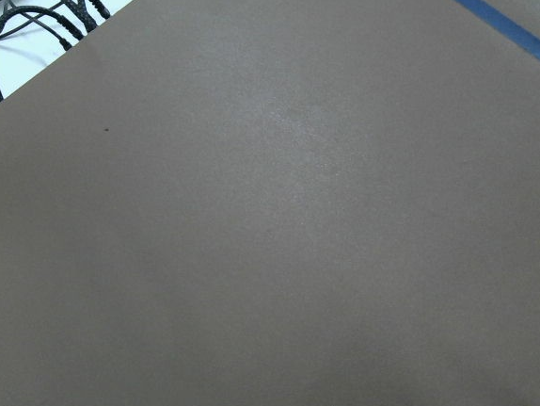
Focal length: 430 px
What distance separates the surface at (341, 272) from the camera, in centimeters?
21.6

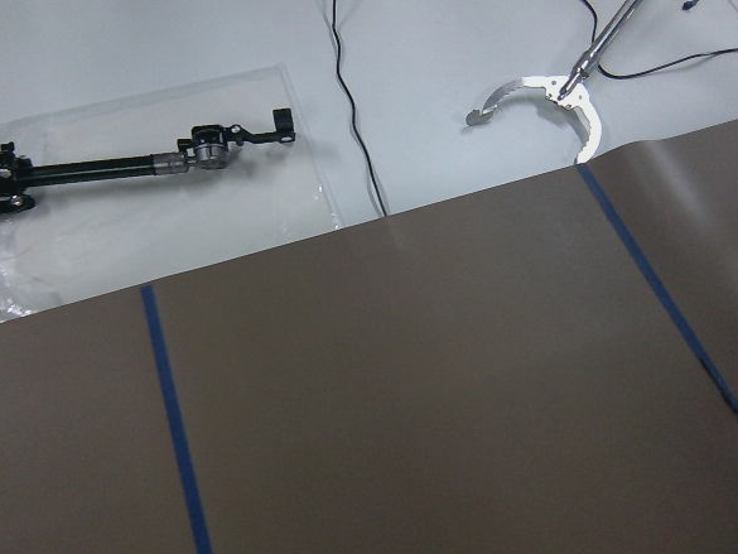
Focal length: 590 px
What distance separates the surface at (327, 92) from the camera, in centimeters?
69.5

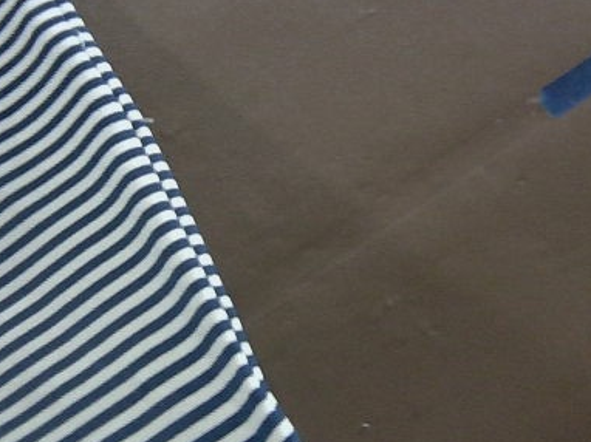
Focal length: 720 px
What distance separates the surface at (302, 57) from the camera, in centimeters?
22.9

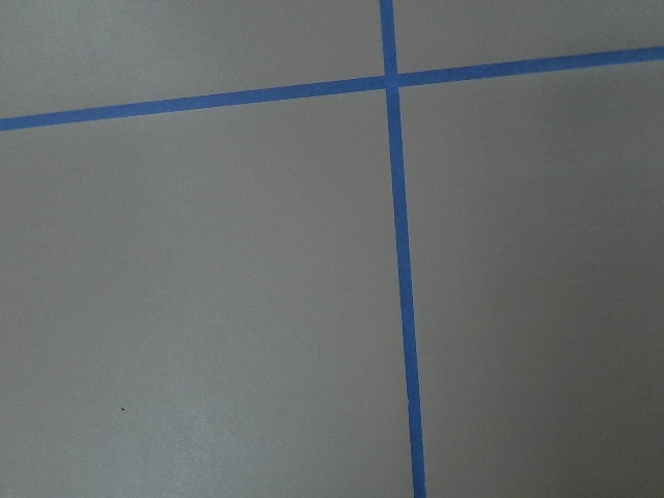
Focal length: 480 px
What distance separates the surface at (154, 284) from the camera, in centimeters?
40.3

